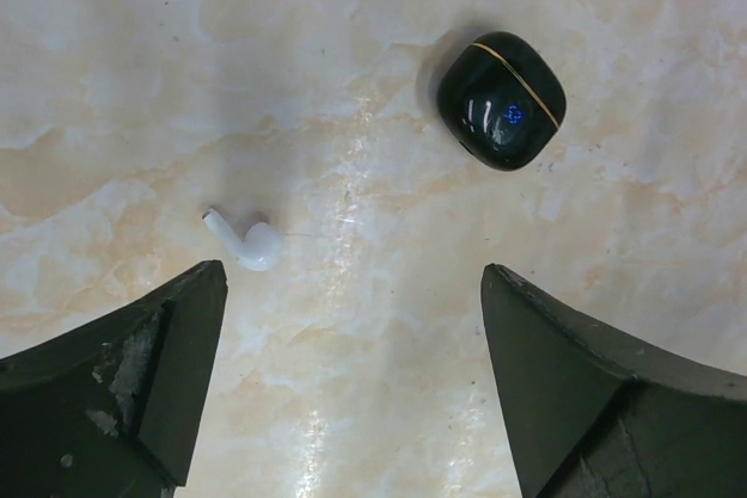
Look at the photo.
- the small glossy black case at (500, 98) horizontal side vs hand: right
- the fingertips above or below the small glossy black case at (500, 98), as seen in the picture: below
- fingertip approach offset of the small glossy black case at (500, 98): 7.8 centimetres
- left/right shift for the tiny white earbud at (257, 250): left by 3.6 centimetres
